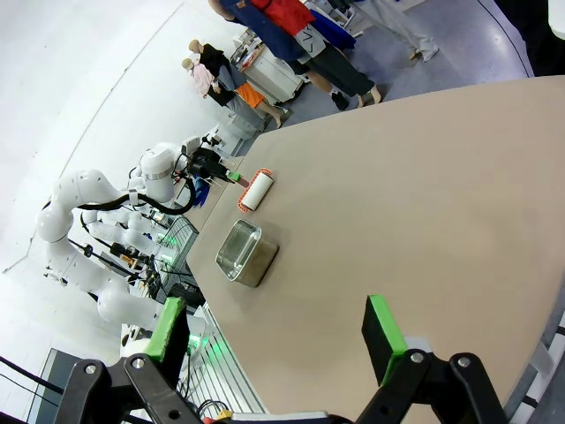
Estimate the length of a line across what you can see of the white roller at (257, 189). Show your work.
True size ≈ 10.5 cm
Opposite edges: (247, 207), (267, 175)
Size in pixels = sqrt((267 - 247)^2 + (207 - 175)^2) = 38 px
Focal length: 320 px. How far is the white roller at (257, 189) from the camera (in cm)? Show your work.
Depth = focal length * true size / size in pixels = 320 * 10.5 / 38 = 88.4 cm
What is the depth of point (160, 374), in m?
0.09
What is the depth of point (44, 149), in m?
3.50
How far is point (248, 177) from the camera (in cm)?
110.0
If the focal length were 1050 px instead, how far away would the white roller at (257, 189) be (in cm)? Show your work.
Depth = focal length * true size / size in pixels = 1050 * 10.5 / 38 = 290.1 cm
